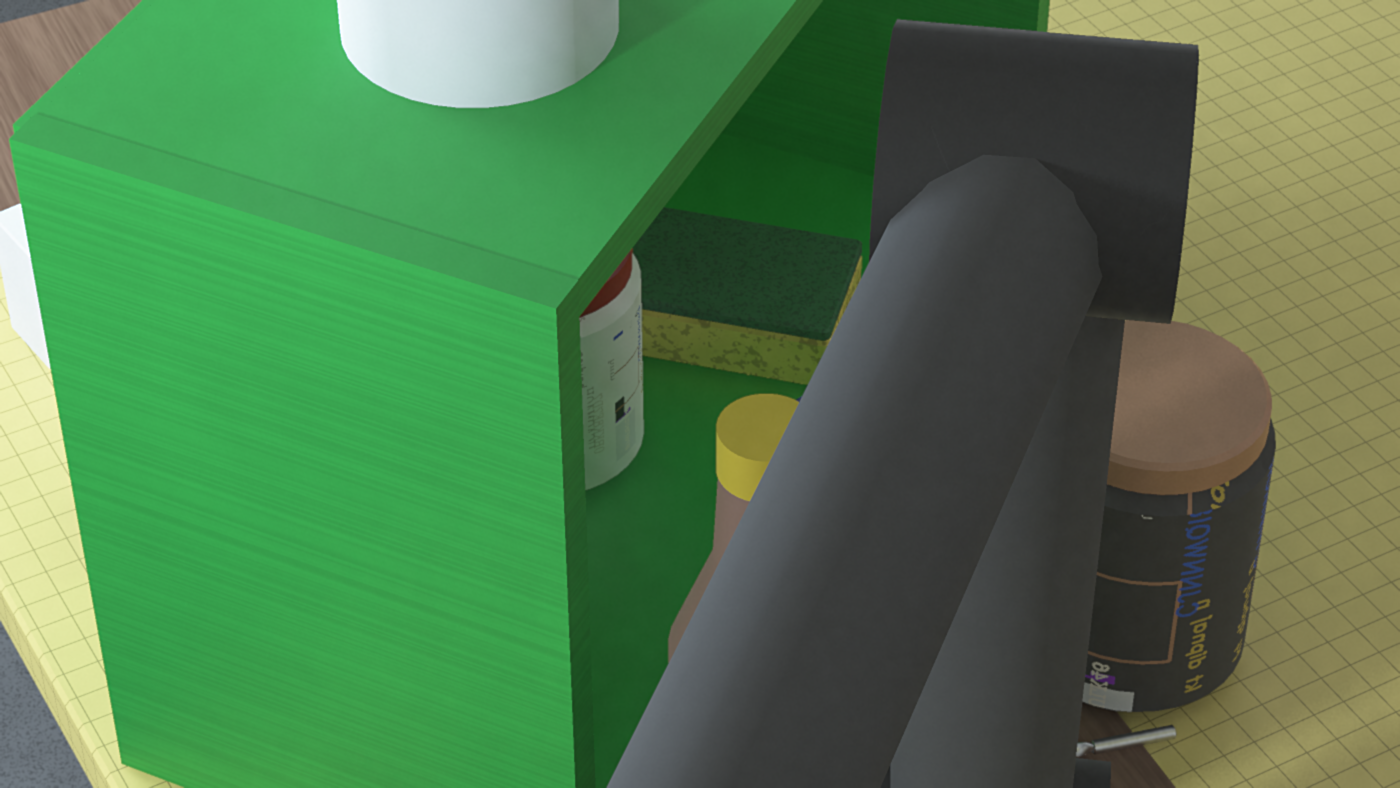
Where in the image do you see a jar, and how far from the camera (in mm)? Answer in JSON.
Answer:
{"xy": [1179, 518], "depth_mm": 1116}

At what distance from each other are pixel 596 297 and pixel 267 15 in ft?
0.69

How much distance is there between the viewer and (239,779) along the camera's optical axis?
1.14 m

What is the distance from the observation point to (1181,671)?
1.17m

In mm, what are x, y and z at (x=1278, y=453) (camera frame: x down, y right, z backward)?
(24, 231, -1294)

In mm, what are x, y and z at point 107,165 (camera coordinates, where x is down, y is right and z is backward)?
(-69, -178, -972)

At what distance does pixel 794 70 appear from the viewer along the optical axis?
1.39 m

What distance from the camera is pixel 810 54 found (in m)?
1.38

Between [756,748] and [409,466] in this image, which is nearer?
[756,748]

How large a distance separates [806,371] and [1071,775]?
14.58 inches

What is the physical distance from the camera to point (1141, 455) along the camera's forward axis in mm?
1109

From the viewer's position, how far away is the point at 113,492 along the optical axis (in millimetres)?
1070

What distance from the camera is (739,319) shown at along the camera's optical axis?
1.29m

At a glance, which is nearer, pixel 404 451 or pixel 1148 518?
pixel 404 451

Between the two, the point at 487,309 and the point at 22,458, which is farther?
the point at 22,458

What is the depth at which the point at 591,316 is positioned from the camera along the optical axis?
1199 mm

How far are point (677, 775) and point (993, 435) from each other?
4.93 inches

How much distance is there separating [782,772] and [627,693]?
1.633ft
